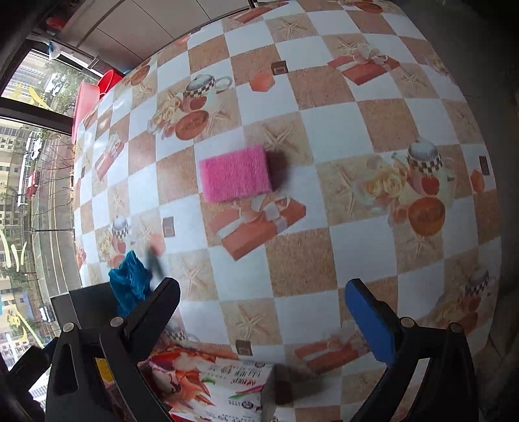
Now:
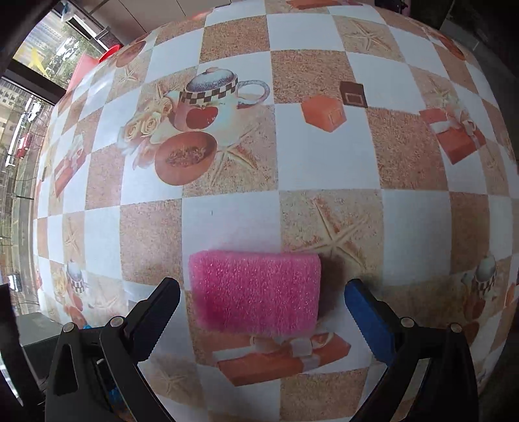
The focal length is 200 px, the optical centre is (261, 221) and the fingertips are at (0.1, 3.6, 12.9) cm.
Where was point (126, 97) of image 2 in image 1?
[146, 103]
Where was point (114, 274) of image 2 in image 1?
[153, 205]
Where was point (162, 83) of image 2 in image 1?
[170, 90]
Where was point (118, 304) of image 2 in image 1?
[155, 226]
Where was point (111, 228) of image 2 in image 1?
[150, 178]
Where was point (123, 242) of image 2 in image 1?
[159, 181]
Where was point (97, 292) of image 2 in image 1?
[138, 226]
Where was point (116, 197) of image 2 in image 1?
[152, 159]
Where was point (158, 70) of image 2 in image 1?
[165, 83]
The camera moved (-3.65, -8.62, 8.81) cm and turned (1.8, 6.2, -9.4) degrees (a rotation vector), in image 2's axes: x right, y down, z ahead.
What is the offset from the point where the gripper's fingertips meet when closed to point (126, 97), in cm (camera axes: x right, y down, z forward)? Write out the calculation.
In image 1: (146, 103)
Lens distortion: too large to triangulate
Depth: about 14.4 cm
Right of the camera: about -14.2 cm
Down from the camera: about -13.0 cm
Offset = (right, down, depth) - fingertips = (-14.2, -13.0, 14.4) - (0.1, 3.6, 12.9) = (-14.3, -16.6, 1.5) cm
Between the fingers? no
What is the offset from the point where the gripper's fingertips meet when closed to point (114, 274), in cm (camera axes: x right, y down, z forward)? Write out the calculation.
In image 1: (153, 205)
Lens distortion: too large to triangulate
Depth: about 13.6 cm
Right of the camera: about -12.8 cm
Down from the camera: about 4.6 cm
Offset = (right, down, depth) - fingertips = (-12.8, 4.6, 13.6) - (0.1, 3.6, 12.9) = (-12.9, 1.0, 0.7) cm
Between the fingers? no
